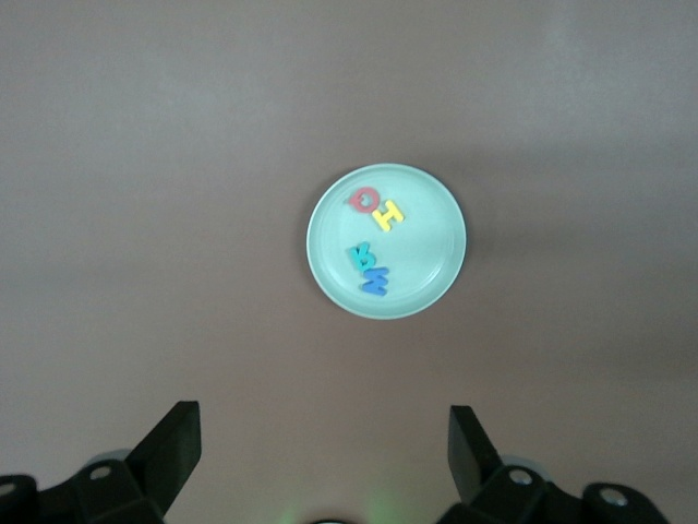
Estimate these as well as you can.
The distance between the lens and the blue plate is 21.3in.
The real width of the blue plate is roughly 7.9in.
